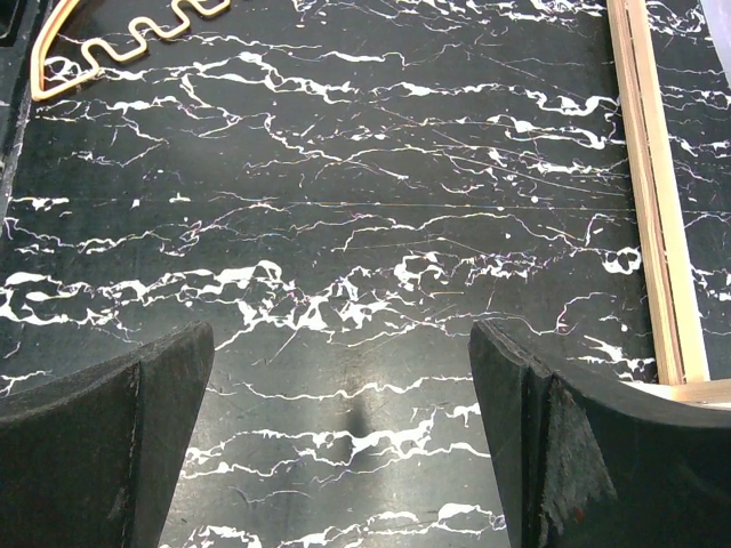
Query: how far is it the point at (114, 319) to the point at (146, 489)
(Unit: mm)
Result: Looks like 272 millimetres.
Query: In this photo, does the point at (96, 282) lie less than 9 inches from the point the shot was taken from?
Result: No.
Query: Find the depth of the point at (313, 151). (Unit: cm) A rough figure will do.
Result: It's 40 centimetres away.
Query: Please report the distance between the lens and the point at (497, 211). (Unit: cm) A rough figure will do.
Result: Depth: 40 centimetres.
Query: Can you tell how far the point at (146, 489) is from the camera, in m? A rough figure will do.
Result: Roughly 0.10 metres from the viewpoint.
